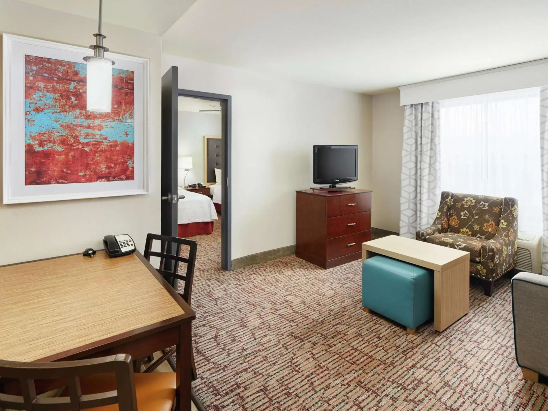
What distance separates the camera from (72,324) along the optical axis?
3.77 feet

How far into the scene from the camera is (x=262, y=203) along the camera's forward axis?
4138mm

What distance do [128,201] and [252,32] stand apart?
5.55 feet

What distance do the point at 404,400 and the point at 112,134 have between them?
2422mm

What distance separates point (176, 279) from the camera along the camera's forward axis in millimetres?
2134

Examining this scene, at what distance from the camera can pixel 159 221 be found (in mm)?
2364

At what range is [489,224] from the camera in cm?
375

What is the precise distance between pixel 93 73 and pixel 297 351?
209 cm

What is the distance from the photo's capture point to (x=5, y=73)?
67.4 inches

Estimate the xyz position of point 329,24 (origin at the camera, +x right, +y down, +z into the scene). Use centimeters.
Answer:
(43, -140, 249)

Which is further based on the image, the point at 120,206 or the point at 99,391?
the point at 120,206

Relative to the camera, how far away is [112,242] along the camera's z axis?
6.47ft

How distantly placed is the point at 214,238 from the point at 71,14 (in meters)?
3.87

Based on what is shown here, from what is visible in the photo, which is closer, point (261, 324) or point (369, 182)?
point (261, 324)

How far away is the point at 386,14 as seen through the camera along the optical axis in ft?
7.66

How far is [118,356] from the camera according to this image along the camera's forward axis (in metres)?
0.76

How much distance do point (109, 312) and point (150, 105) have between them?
4.96 ft

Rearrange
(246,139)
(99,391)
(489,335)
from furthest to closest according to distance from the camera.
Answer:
(246,139)
(489,335)
(99,391)

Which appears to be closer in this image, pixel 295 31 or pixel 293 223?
pixel 295 31

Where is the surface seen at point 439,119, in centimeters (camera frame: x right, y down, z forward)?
(228, -119, 454)

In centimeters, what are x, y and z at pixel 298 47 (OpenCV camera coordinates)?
(23, -148, 301)

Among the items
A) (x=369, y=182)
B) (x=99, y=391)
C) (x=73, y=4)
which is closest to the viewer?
(x=99, y=391)

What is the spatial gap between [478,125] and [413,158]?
35.0 inches
